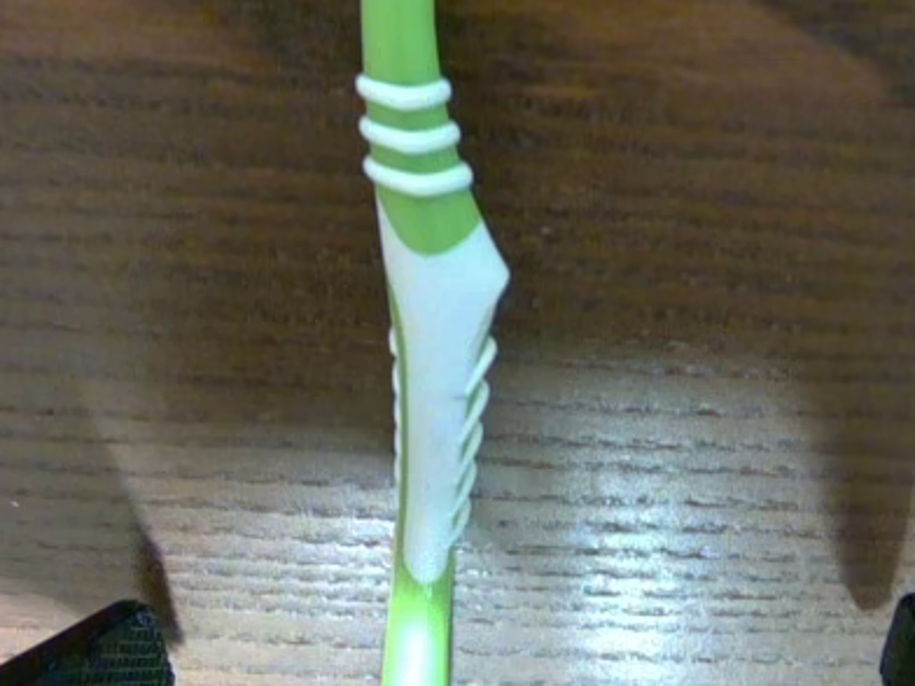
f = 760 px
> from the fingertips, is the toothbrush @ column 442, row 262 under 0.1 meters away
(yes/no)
yes
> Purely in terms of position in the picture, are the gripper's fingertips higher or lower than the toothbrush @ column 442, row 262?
lower
